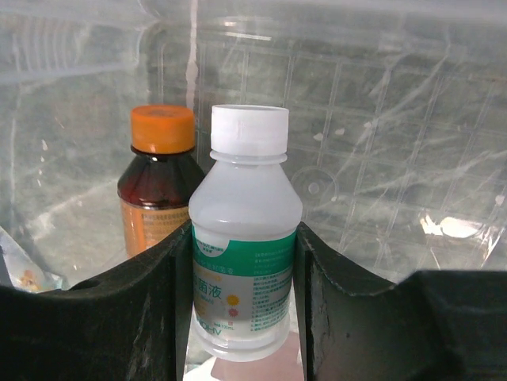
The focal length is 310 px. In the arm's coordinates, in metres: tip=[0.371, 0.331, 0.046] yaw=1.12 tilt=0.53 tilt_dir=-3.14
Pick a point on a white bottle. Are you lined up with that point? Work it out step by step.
White bottle: pixel (245, 209)
Where the gripper would land: (253, 223)
Gap right in the image: about 0.007 m (as if seen from straight overhead; perspective puts the point's pixel left of the landing spot)
Gap up in the image: about 0.026 m
Image right, in the arm's axes = (cos(yaw), sin(yaw)) = (cos(1.12), sin(1.12)) = (0.436, 0.900)
Image up, in the arm's axes = (-sin(yaw), cos(yaw)) = (-0.900, 0.436)
Move = gap right * image right + gap up * image up = 0.007 * (0.436, 0.900) + 0.026 * (-0.900, 0.436) = (-0.020, 0.018) m
Target = tip + move = (0.371, 0.331) + (-0.020, 0.018) = (0.351, 0.349) m
Length of the move = sqrt((-0.020)^2 + 0.018^2) = 0.027 m
Lined up (within 0.02 m)? 0.027 >= 0.02, so no
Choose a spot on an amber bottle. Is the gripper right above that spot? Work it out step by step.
Amber bottle: pixel (162, 176)
Where the gripper would land: (253, 223)
Gap right in the image: about -0.042 m
Gap up in the image: about 0.022 m
Image right, in the arm's axes = (cos(yaw), sin(yaw)) = (cos(1.12), sin(1.12)) = (0.436, 0.900)
Image up, in the arm's axes = (-sin(yaw), cos(yaw)) = (-0.900, 0.436)
Move = gap right * image right + gap up * image up = -0.042 * (0.436, 0.900) + 0.022 * (-0.900, 0.436) = (-0.038, -0.028) m
Target = tip + move = (0.371, 0.331) + (-0.038, -0.028) = (0.333, 0.303) m
Length of the move = sqrt((-0.038)^2 + (-0.028)^2) = 0.047 m
Lined up (within 0.02 m)? 0.047 >= 0.02, so no
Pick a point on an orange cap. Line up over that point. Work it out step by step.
Orange cap: pixel (162, 127)
Where the gripper would land: (253, 223)
Gap right in the image: about -0.041 m
Gap up in the image: about 0.045 m
Image right, in the arm's axes = (cos(yaw), sin(yaw)) = (cos(1.12), sin(1.12)) = (0.436, 0.900)
Image up, in the arm's axes = (-sin(yaw), cos(yaw)) = (-0.900, 0.436)
Move = gap right * image right + gap up * image up = -0.041 * (0.436, 0.900) + 0.045 * (-0.900, 0.436) = (-0.058, -0.017) m
Target = tip + move = (0.371, 0.331) + (-0.058, -0.017) = (0.313, 0.314) m
Length of the move = sqrt((-0.058)^2 + (-0.017)^2) = 0.060 m
Lined up already (within 0.02 m)? 0.060 >= 0.02, so no
